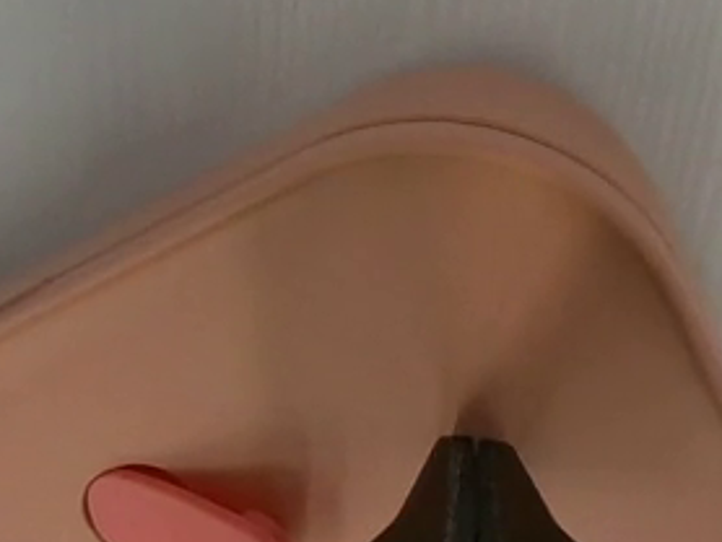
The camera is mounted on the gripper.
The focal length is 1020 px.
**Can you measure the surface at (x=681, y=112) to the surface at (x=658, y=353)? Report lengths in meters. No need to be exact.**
0.05 meters

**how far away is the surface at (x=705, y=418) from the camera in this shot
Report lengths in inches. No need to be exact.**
5 inches

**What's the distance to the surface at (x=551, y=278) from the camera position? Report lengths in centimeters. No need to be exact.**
13 centimeters

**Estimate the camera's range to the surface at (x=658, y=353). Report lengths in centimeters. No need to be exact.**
13 centimeters

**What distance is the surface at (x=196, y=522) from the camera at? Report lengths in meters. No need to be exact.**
0.16 meters

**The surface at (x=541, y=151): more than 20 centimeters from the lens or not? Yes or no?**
No

